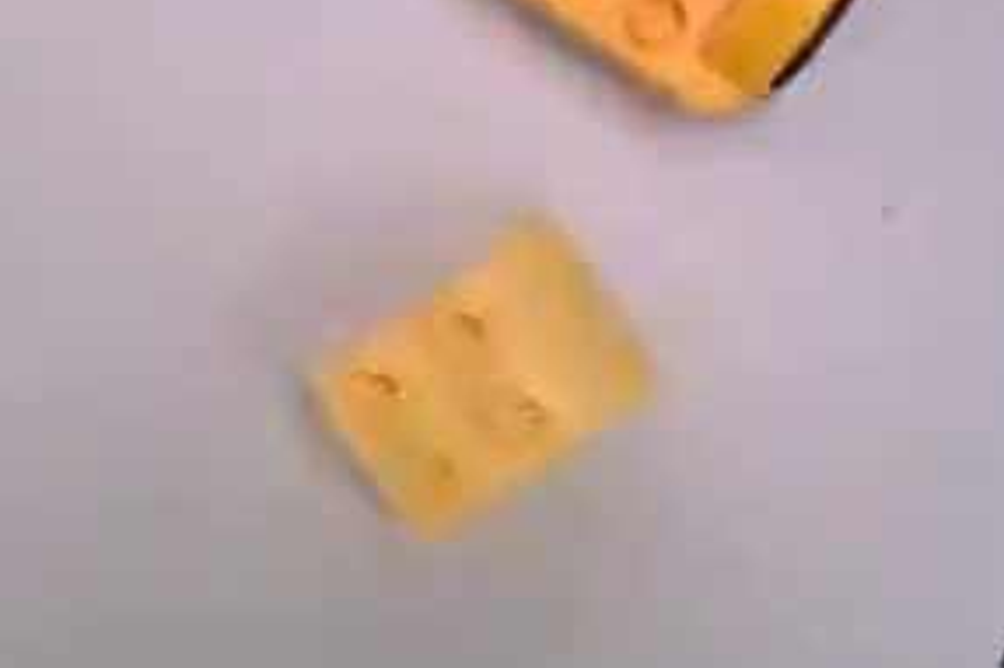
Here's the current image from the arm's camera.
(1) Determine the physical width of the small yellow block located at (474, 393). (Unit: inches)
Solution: It measures about 1.2 in.
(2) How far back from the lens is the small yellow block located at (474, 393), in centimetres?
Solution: 20.8 cm or so.
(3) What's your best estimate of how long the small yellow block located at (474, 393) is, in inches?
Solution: 1.8 in.
